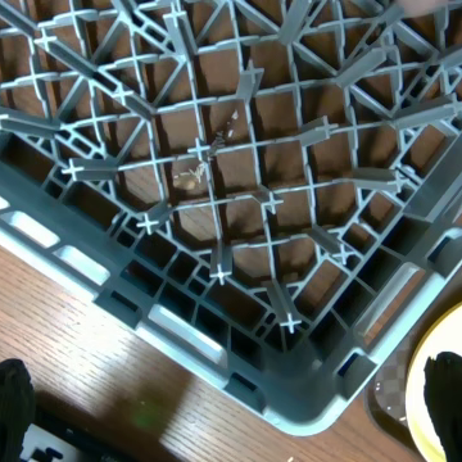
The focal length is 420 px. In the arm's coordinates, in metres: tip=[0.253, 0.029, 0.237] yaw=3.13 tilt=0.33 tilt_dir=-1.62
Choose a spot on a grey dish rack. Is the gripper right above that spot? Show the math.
Grey dish rack: at (289, 354)
Spot straight below the gripper: (217, 235)
Error right in the picture ≈ 0.059 m
Error up in the picture ≈ -0.094 m
Picture right, in the arm's axes = (cos(yaw), sin(yaw)) = (cos(3.13), sin(3.13)) = (-1.000, 0.012)
Picture up, in the arm's axes = (-sin(yaw), cos(yaw)) = (-0.012, -1.000)
Move = error right × picture right + error up × picture up = 0.059 × (-1.000, 0.012) + (-0.094) × (-0.012, -1.000) = (-0.058, 0.095) m
Goal = tip + move = (0.253, 0.029) + (-0.058, 0.095) = (0.195, 0.124) m
Length of the move = √((-0.058)² + 0.095²) = 0.111 m
Lined up (within 0.02 m)? 0.111 ≥ 0.02, so no
